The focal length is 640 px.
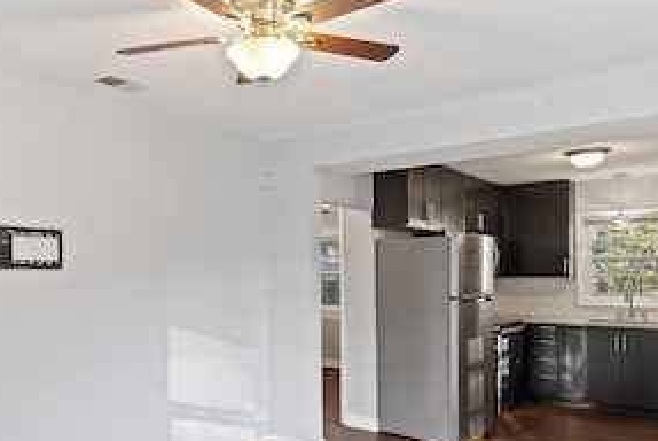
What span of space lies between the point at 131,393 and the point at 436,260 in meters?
2.70

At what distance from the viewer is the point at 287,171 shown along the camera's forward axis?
5.20 metres

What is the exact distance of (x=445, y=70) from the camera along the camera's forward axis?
3.69 metres

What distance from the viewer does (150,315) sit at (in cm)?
417

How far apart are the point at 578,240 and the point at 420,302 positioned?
291 cm

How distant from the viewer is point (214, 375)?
4647mm

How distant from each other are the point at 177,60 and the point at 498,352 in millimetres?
4336

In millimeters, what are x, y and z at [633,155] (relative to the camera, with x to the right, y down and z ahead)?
(2610, -532, 6152)

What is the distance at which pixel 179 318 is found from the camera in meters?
4.38

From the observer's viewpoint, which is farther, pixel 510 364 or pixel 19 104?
pixel 510 364

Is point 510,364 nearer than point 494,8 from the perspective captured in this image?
No

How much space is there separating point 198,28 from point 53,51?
815 mm

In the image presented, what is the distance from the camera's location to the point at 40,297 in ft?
11.4

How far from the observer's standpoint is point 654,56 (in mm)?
3582

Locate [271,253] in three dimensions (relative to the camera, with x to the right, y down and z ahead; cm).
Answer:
(-49, 28, 522)

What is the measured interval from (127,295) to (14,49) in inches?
64.2

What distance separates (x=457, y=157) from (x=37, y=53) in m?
2.81

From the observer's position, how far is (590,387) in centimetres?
685

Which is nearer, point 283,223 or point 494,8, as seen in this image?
point 494,8

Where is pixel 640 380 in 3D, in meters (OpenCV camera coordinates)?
(2.94, 1.57, 6.54)

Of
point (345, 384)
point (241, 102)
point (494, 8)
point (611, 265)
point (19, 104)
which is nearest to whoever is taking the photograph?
point (494, 8)

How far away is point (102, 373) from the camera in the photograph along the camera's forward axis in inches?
149

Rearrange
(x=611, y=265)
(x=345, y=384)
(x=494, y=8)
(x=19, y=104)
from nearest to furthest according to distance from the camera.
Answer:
1. (x=494, y=8)
2. (x=19, y=104)
3. (x=345, y=384)
4. (x=611, y=265)
